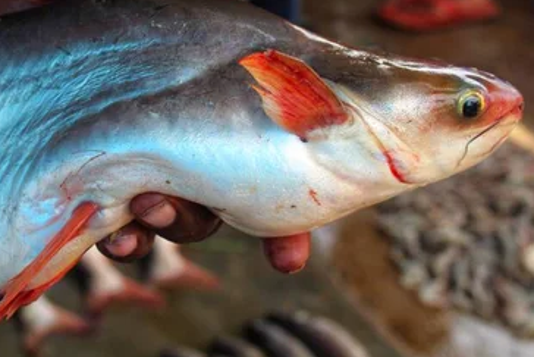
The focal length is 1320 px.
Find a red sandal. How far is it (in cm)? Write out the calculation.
Pixel: (437, 11)
Endpoints: (379, 13), (498, 6)
Size in pixels = √((498 - 379)² + (13 - 6)²) = 119 px
Physical size ≈ 21.0 cm
Depth = focal length · physical size / size in pixels = 1320 · 21.0 / 119 = 232.9 cm
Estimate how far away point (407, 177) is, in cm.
68.0
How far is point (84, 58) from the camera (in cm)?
69.0
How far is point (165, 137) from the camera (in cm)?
67.0
